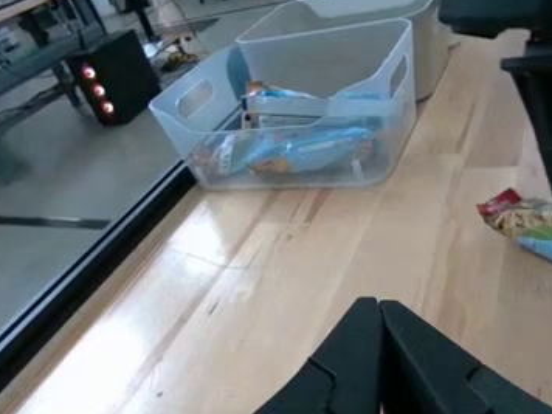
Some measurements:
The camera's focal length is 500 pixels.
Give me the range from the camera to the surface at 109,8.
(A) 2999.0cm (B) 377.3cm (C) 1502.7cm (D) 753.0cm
B
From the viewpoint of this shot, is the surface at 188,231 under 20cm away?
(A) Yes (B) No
B
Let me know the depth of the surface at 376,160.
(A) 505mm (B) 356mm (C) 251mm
B
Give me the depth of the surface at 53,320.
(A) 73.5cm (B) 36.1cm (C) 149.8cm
B
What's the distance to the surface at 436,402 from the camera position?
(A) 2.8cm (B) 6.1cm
B
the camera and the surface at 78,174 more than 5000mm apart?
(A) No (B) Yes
A
